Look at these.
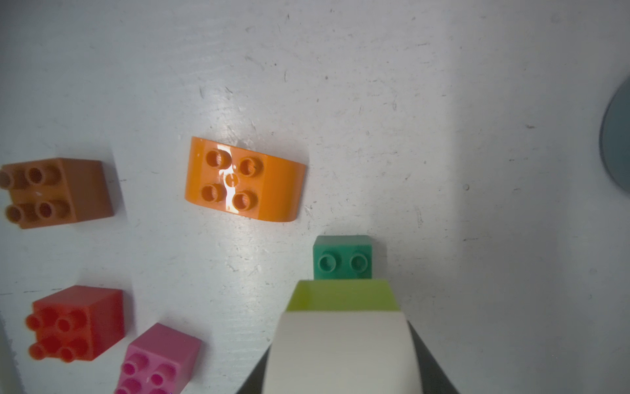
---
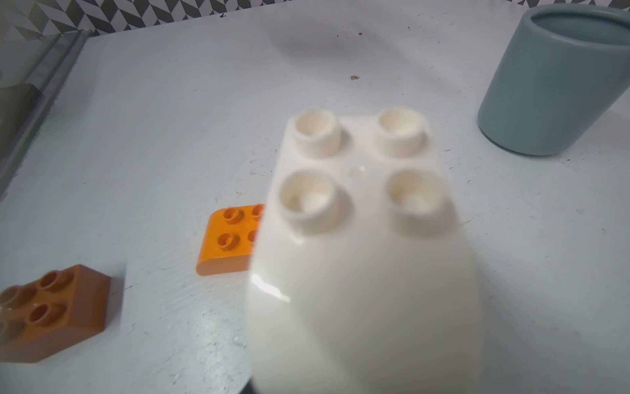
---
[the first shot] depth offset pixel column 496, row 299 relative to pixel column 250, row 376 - 72 mm.
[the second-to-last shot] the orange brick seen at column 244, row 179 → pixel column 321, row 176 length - 43 mm.
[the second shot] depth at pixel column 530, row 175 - 164 mm.
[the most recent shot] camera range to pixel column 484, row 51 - 287 mm.
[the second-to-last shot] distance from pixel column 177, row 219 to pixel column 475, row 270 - 184 mm.
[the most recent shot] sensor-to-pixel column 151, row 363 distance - 105 mm.
